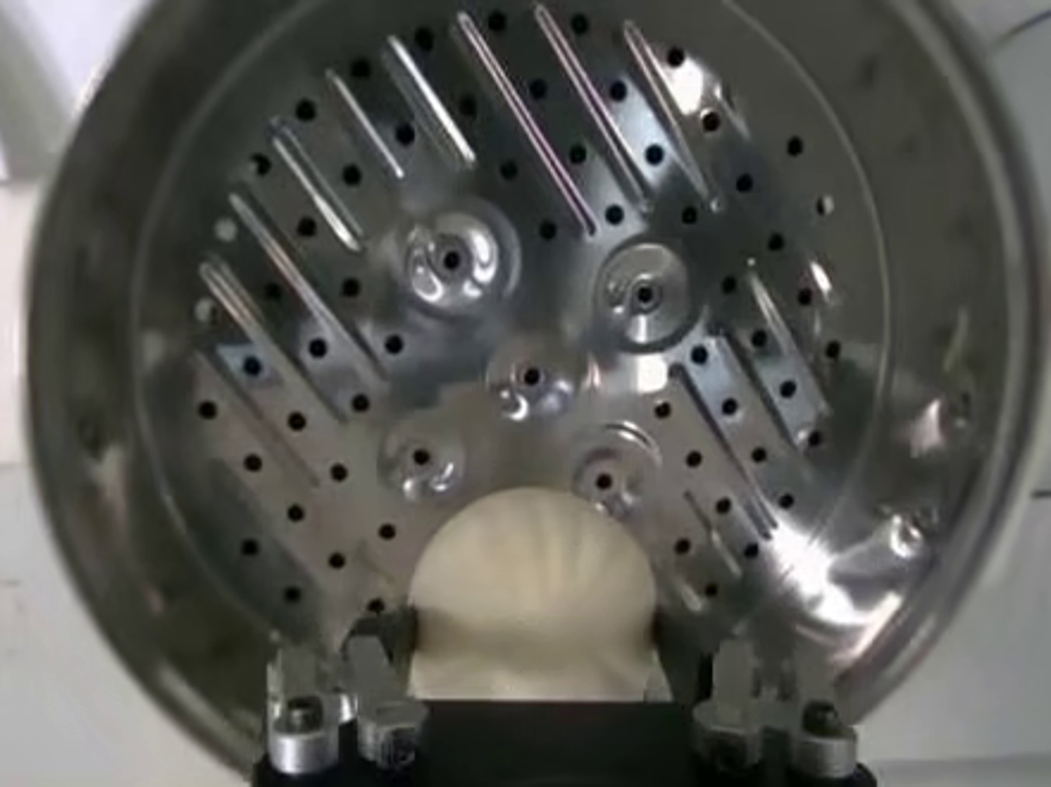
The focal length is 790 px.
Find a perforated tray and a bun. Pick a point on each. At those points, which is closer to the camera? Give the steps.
Perforated tray: at (527, 358), depth: about 29.6 cm
Bun: at (530, 597), depth: about 23.0 cm
Compare the depths: 23.0 < 29.6
Answer: bun
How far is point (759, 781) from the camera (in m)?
0.144
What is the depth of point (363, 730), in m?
0.147
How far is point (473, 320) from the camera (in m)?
0.289
